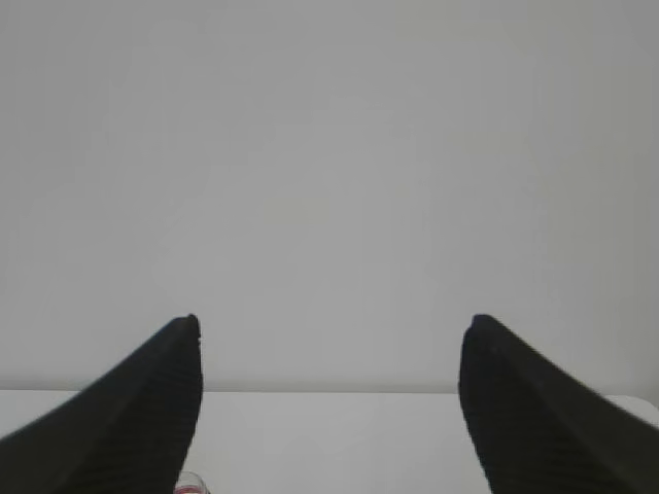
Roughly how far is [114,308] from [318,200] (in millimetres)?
292

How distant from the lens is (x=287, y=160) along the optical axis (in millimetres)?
523

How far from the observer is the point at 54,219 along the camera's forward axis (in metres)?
0.574

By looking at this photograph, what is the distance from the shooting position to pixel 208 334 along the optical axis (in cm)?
62.3

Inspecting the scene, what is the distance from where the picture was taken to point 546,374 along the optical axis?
0.286 feet

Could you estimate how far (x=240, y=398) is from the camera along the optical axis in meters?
0.629

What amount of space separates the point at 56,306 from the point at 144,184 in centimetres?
21.1

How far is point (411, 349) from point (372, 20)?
368 millimetres

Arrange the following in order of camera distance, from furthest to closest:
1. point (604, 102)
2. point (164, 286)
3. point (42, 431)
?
point (164, 286), point (604, 102), point (42, 431)

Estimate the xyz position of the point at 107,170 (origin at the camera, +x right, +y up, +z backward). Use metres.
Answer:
(-0.240, 0.062, -0.544)

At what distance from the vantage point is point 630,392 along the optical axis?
0.597 metres

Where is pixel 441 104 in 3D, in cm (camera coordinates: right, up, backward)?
(10.6, 12.1, -49.3)

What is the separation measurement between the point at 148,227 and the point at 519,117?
40.7 cm

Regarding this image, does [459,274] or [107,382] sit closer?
[107,382]

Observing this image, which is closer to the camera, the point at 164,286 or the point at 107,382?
the point at 107,382

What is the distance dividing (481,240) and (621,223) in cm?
13.8

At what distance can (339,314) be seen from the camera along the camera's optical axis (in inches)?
23.32

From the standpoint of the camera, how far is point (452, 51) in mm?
473

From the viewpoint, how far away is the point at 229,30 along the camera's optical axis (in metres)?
0.483

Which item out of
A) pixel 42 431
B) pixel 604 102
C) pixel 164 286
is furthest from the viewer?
pixel 164 286

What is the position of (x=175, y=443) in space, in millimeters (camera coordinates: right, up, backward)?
(-30, -41, -97)

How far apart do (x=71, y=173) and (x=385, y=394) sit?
437 millimetres

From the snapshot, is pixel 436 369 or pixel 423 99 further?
pixel 436 369
